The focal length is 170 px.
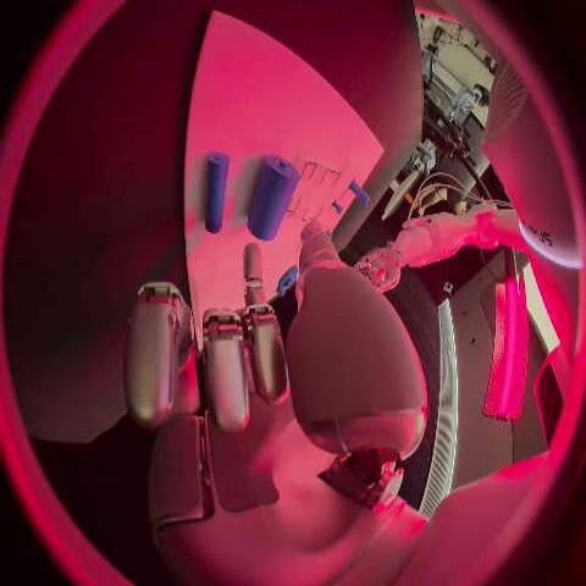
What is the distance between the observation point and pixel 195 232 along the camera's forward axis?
12.3cm

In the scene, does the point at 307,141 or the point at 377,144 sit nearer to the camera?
the point at 307,141

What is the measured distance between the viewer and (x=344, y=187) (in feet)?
0.89

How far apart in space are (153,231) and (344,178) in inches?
10.89

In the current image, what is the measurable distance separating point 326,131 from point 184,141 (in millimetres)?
143

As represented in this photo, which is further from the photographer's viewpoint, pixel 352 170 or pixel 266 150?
pixel 352 170

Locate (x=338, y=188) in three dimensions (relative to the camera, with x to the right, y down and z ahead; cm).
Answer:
(8.7, -14.5, 25.7)

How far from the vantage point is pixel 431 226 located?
1.188 ft

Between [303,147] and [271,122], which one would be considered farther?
[303,147]

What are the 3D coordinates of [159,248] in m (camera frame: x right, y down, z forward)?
(-0.105, -0.028, 0.107)

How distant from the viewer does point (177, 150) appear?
0.237 ft

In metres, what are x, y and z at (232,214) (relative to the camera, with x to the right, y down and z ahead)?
(-0.053, -0.059, 0.142)

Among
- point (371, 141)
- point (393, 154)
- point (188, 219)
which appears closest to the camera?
point (188, 219)

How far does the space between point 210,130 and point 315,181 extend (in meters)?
0.12

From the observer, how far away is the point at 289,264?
36.5 centimetres

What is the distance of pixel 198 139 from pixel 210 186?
2.6cm

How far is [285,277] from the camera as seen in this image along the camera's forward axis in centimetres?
38.4

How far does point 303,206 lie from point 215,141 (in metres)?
0.13

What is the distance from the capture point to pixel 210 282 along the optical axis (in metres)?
0.19

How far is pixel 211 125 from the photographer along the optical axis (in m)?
0.07

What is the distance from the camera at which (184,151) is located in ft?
0.25

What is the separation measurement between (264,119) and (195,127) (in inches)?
2.01

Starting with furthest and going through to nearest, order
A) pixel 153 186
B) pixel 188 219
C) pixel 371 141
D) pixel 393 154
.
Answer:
pixel 393 154 > pixel 371 141 > pixel 188 219 > pixel 153 186
